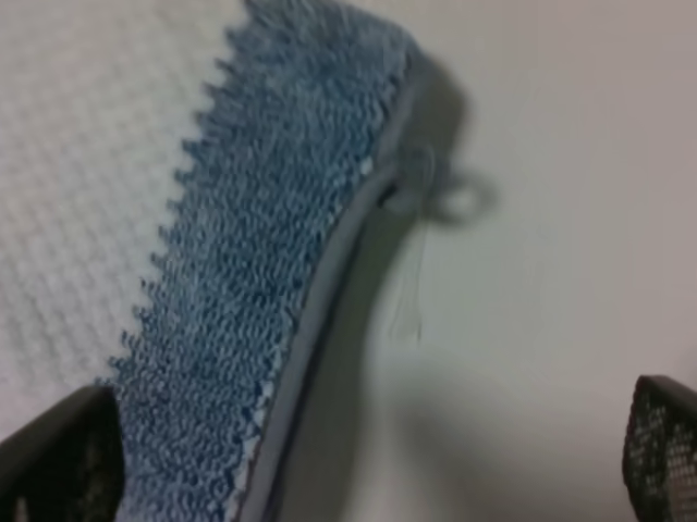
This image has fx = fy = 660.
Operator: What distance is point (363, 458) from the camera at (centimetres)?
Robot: 21.8 centimetres
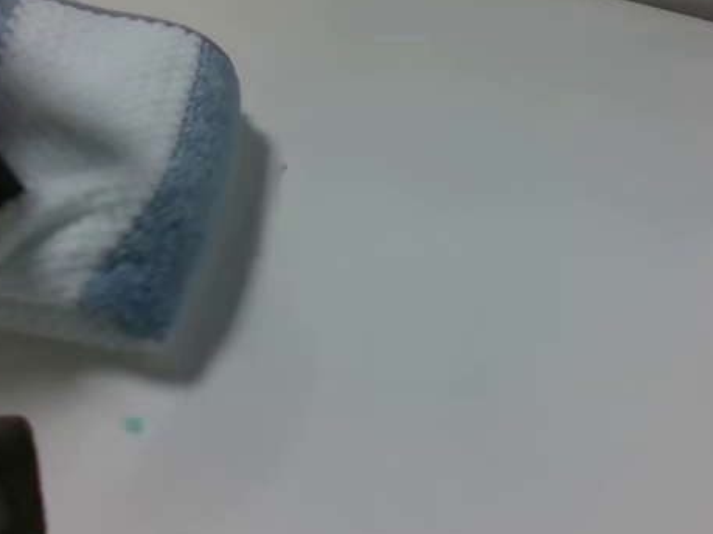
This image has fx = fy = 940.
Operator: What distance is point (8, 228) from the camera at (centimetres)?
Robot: 38.5 centimetres
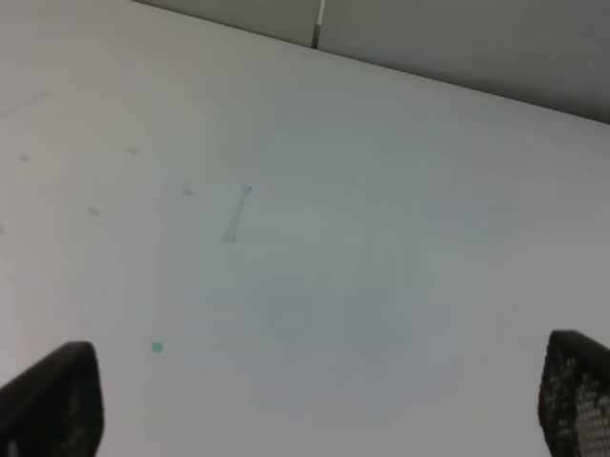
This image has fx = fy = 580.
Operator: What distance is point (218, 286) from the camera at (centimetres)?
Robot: 44.4 centimetres
